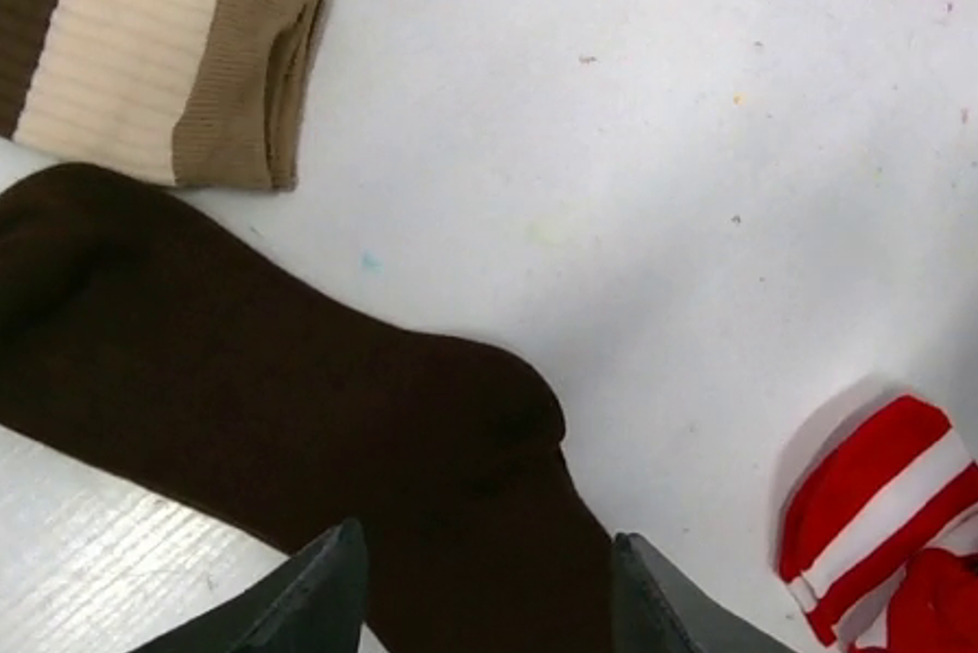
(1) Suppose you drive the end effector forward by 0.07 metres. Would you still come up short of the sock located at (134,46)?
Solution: yes
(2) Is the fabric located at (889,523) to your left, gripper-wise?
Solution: no
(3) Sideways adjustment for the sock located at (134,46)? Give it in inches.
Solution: About 4.3 inches left.
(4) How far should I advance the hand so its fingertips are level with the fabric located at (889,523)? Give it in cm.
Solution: About 8.9 centimetres along the axis.
